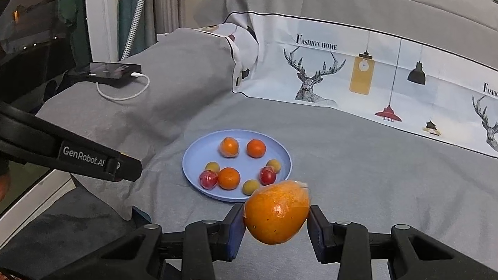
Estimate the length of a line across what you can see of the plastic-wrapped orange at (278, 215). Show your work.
Real size ≈ 3.0 cm
Endpoints: (270, 185), (286, 241)
Size in the image = √((286 - 270)² + (241 - 185)²) = 58 px
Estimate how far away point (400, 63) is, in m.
0.70
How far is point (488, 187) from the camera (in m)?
0.47
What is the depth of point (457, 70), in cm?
64.4
